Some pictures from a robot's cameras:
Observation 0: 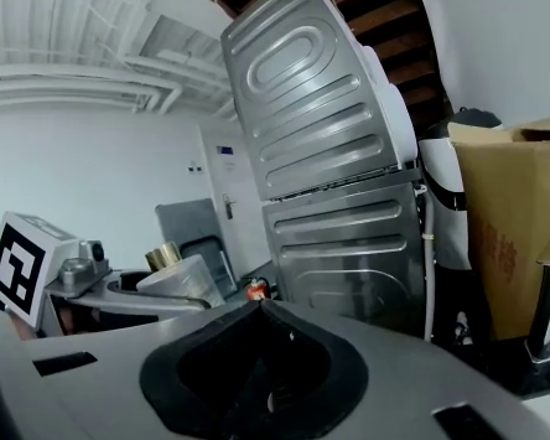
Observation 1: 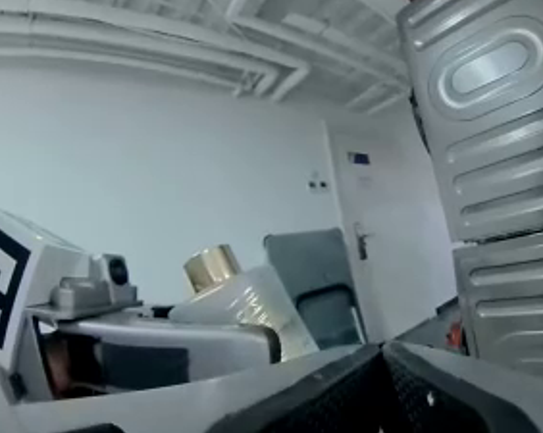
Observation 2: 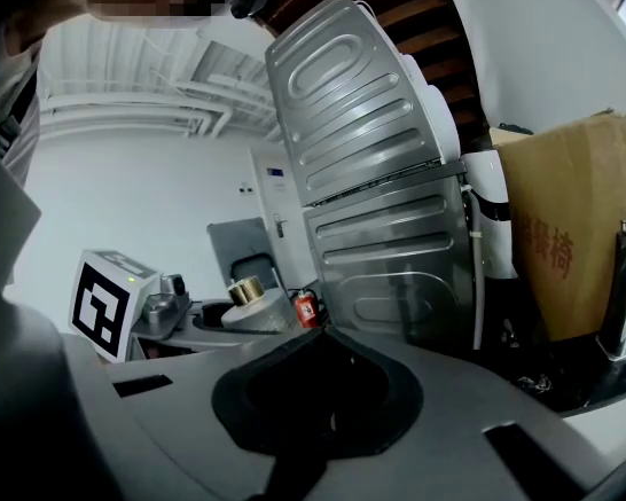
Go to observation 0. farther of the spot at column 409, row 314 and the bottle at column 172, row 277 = the spot at column 409, row 314
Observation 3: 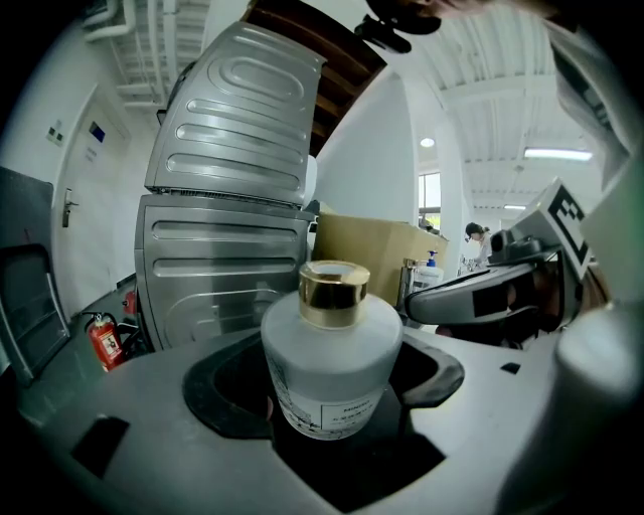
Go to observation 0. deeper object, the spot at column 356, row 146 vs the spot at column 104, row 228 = the spot at column 104, row 228
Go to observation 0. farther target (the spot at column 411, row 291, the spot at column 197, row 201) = the spot at column 197, row 201
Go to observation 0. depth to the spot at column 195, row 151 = 202.3 centimetres
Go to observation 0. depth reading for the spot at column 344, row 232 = 53.0 centimetres
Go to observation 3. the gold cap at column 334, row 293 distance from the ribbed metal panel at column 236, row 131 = 50.8 centimetres
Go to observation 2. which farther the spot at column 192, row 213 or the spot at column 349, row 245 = the spot at column 192, row 213
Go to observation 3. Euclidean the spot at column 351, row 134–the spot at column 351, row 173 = 47.0 centimetres
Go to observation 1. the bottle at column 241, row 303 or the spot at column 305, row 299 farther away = the spot at column 305, row 299
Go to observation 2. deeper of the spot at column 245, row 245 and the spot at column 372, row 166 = the spot at column 245, row 245
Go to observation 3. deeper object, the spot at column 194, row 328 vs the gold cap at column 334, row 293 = the spot at column 194, row 328
